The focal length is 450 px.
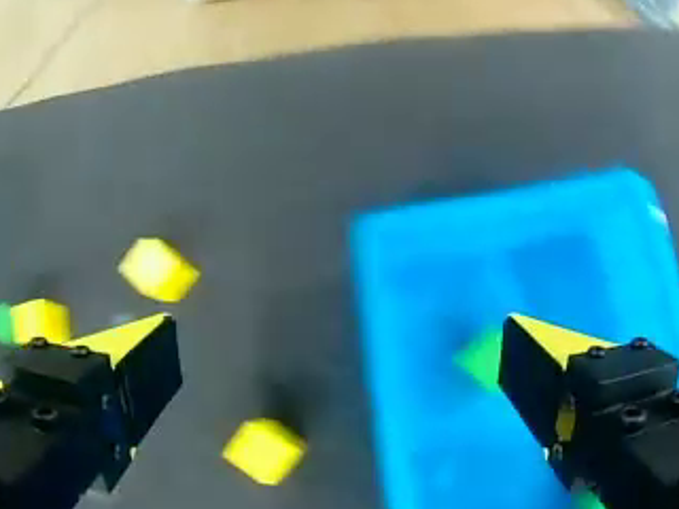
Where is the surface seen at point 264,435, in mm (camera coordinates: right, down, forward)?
(-44, 109, 249)

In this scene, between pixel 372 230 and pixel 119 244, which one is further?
pixel 119 244

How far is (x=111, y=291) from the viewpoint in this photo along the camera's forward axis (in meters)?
0.326

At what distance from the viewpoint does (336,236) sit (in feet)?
1.018

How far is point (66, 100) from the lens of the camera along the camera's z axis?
39.5 centimetres

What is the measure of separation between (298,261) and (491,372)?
0.147 meters

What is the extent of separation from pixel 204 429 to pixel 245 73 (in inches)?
11.45

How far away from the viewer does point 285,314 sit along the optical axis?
11.82 inches

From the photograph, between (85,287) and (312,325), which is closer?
(312,325)

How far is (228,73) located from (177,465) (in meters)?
0.325

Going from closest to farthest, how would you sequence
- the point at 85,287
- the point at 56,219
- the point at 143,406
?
1. the point at 143,406
2. the point at 85,287
3. the point at 56,219

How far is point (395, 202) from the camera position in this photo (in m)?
0.310

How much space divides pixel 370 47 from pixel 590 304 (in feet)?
0.883

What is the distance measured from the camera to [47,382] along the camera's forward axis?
6.5 cm

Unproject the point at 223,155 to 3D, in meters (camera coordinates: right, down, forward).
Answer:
(-0.092, -0.076, 0.343)

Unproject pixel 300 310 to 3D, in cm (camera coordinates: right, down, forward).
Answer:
(-2.6, 3.8, 30.0)

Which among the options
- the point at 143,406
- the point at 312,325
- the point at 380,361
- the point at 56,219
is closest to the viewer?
the point at 143,406

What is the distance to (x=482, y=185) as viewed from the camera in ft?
0.992

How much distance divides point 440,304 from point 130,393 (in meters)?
0.222

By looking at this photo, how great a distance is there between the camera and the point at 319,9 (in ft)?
4.272

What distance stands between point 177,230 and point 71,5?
6.429ft

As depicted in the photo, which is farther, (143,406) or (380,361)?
(380,361)

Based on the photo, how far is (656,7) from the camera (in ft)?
3.364
